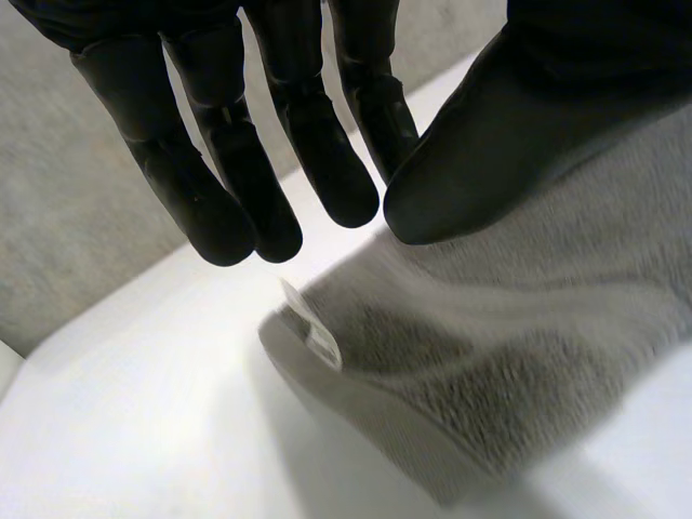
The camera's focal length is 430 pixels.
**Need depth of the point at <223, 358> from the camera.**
296 millimeters

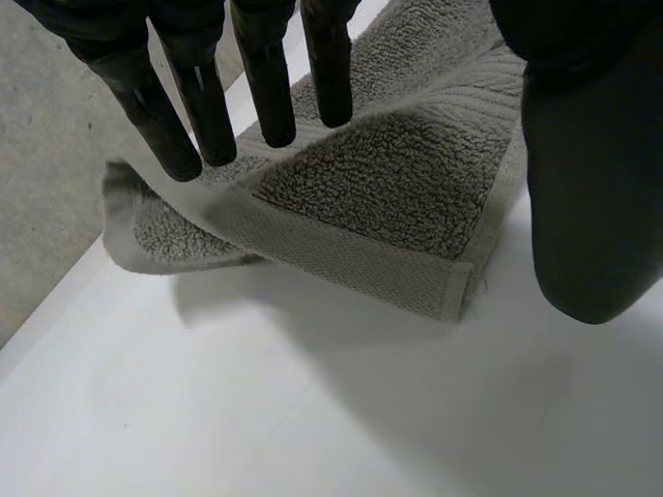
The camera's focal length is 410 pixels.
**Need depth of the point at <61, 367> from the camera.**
331 millimeters

